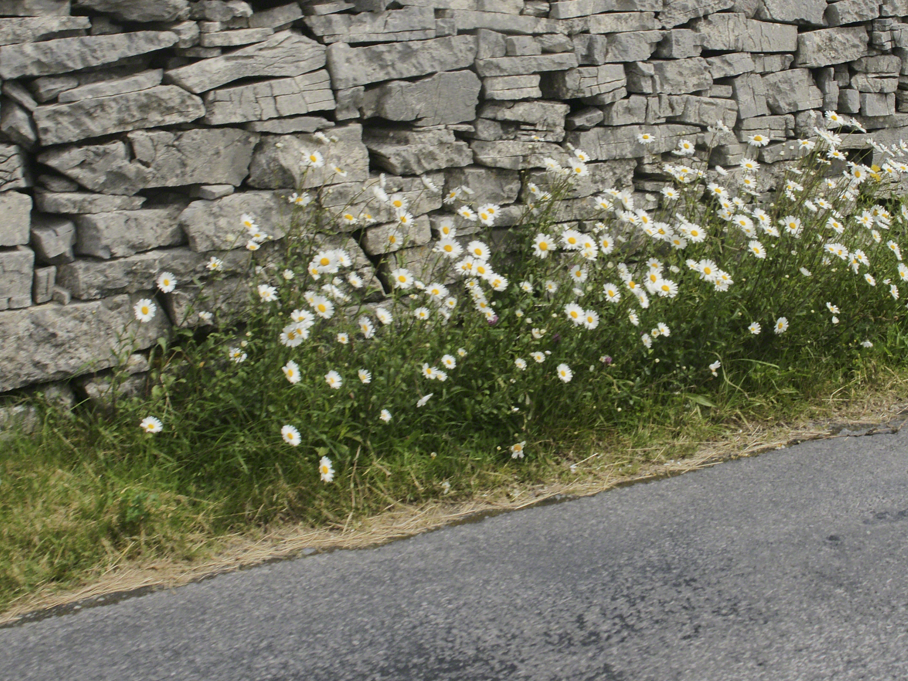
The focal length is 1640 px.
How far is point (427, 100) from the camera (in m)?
4.581
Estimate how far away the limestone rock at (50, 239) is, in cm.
411.5
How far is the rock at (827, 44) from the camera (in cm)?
545.8
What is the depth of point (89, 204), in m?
3.734
